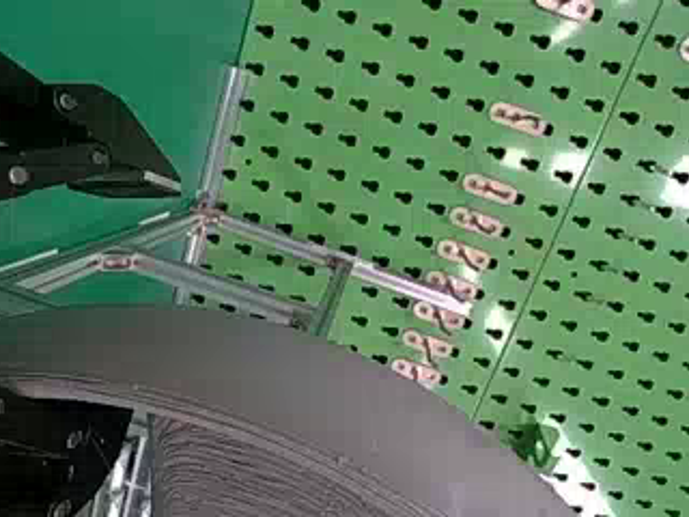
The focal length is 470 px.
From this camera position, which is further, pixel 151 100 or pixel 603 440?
pixel 603 440

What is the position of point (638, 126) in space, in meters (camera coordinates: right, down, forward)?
(0.394, -0.177, 0.598)

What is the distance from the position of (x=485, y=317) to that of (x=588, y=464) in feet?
0.997

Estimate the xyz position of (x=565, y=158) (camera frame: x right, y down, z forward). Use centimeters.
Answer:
(30.2, -13.7, 61.7)

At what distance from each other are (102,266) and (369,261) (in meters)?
0.345

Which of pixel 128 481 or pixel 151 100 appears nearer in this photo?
pixel 151 100

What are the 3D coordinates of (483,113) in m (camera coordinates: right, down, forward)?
(0.188, -0.195, 0.615)

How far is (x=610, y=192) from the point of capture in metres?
0.620

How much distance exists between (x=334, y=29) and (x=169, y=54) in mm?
237

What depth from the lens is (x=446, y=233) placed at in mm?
656

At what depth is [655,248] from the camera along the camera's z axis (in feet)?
2.070

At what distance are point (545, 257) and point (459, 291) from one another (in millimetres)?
132

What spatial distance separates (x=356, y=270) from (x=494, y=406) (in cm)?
30.5

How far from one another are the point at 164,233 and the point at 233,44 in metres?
0.259

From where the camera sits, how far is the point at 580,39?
0.583 m

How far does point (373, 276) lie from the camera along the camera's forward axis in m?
0.672

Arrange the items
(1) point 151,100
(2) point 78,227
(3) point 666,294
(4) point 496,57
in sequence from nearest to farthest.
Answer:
1. (2) point 78,227
2. (1) point 151,100
3. (4) point 496,57
4. (3) point 666,294

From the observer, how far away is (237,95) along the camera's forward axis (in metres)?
0.637

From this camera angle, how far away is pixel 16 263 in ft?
1.209

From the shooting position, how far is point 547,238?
25.33 inches

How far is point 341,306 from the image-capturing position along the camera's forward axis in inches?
27.47

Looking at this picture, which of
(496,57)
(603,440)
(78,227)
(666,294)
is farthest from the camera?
(603,440)

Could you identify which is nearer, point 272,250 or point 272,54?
point 272,54
